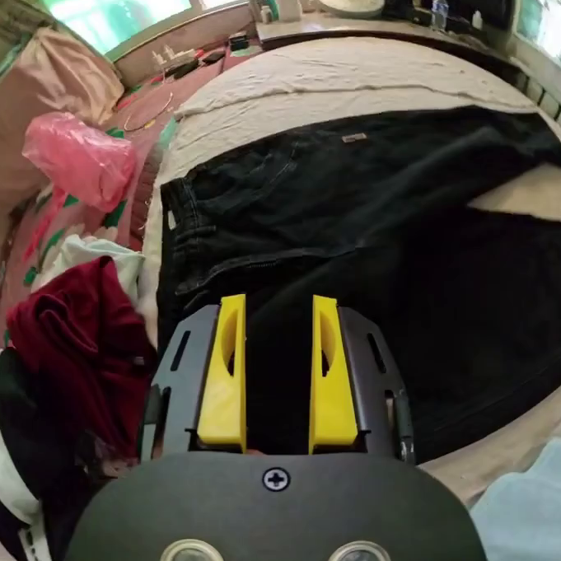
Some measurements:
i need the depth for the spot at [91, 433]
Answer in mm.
300 mm.
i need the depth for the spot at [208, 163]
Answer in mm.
419 mm.
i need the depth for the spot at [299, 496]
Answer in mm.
38 mm.
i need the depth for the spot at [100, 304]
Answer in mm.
312 mm.
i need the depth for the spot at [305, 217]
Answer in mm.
342 mm.
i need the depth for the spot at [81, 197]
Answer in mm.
600 mm.
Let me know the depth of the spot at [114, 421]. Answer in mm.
284 mm.
